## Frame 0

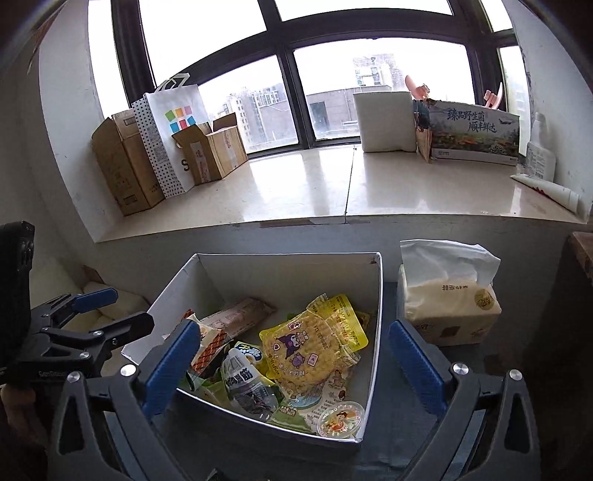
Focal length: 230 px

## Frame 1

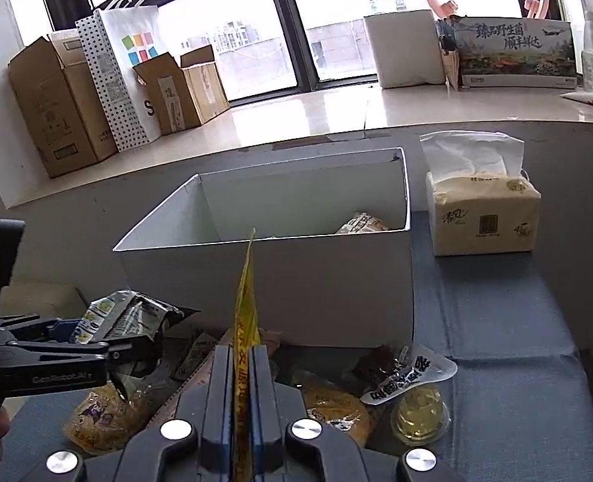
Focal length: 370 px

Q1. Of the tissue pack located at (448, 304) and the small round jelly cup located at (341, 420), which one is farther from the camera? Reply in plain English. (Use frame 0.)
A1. The tissue pack lies farther out.

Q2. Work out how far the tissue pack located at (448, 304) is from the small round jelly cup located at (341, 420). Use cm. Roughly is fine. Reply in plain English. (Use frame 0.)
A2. Best guess: 17 centimeters.

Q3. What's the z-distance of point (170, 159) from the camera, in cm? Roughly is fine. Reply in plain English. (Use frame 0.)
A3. Depth: 63 centimeters.

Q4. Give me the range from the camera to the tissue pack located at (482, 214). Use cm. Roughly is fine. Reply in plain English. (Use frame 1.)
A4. Looks like 38 centimeters.

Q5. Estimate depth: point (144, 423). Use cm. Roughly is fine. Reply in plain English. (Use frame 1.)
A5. 28 centimeters from the camera.

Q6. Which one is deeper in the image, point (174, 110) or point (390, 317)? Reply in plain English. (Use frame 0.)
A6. Point (174, 110).

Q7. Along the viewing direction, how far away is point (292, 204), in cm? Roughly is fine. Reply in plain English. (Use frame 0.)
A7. The camera is 40 centimeters from point (292, 204).

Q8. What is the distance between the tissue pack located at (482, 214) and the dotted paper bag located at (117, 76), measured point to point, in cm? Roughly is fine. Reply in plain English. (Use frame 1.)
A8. approx 86 centimeters

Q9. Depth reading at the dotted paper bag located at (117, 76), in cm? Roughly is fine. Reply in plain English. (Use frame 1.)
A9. About 79 centimeters from the camera.

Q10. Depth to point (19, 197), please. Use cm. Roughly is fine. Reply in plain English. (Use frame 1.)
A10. It's roughly 81 centimeters from the lens.

